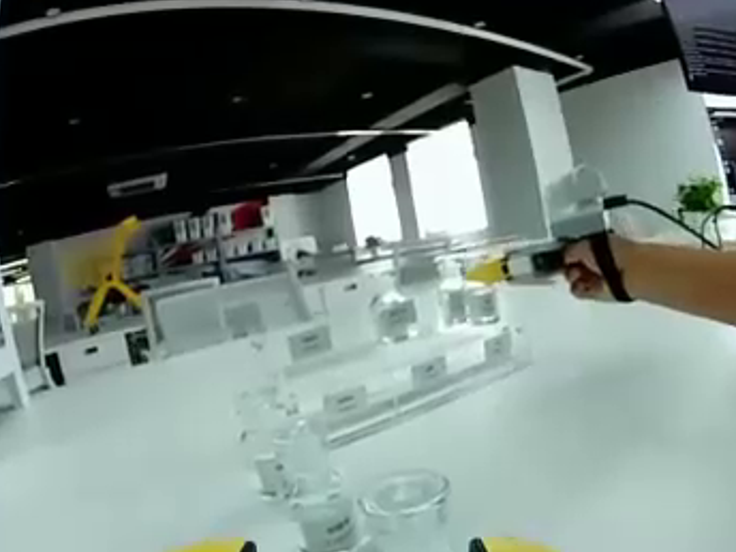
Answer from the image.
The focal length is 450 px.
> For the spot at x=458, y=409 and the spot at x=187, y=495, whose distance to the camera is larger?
the spot at x=458, y=409
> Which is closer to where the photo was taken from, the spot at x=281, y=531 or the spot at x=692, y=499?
the spot at x=692, y=499
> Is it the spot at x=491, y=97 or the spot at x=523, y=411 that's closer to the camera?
the spot at x=523, y=411
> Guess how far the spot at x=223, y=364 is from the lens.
36.4 in
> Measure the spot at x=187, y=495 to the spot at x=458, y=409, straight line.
11.6 in
